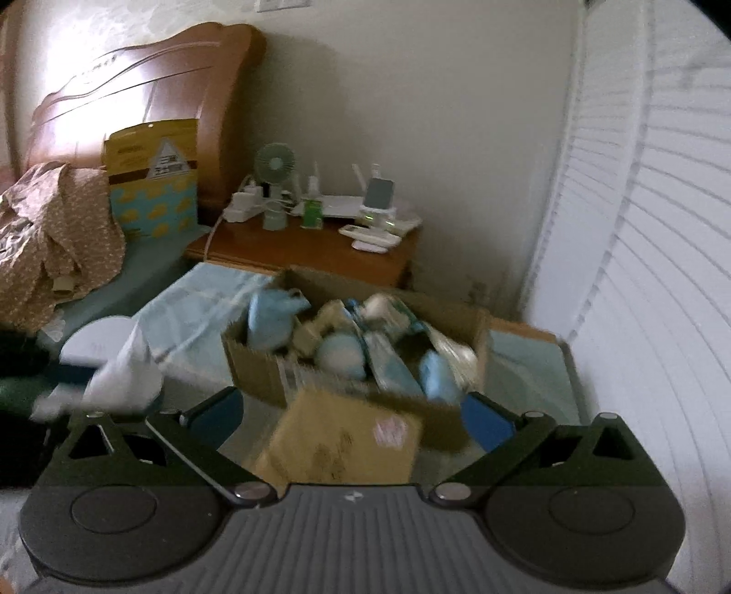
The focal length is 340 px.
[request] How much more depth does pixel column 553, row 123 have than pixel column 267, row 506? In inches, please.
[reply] 23.9 inches.
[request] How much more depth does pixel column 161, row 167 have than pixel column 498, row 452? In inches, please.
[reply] 24.9 inches.
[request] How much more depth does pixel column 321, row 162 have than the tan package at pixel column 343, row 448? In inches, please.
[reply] 28.0 inches.
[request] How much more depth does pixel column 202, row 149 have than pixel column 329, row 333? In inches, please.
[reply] 17.1 inches.
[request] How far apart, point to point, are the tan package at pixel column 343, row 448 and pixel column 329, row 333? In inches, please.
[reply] 5.9 inches.
